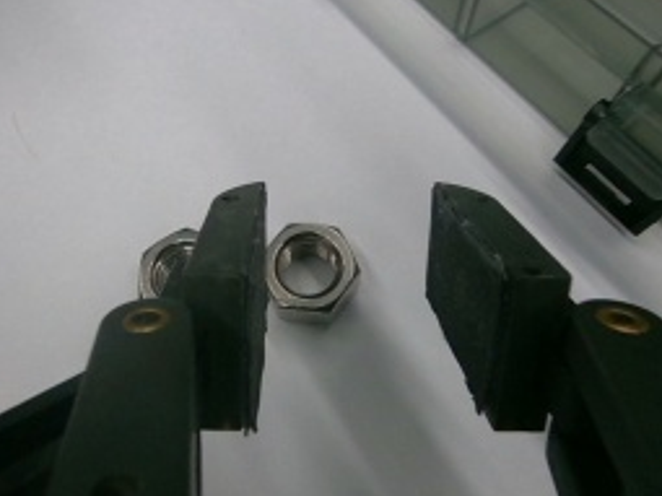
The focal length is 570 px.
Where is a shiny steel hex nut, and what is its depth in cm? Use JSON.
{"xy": [164, 258], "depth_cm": 12.1}
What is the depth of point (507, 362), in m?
0.07
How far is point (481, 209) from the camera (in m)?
0.09
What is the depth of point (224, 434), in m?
0.12
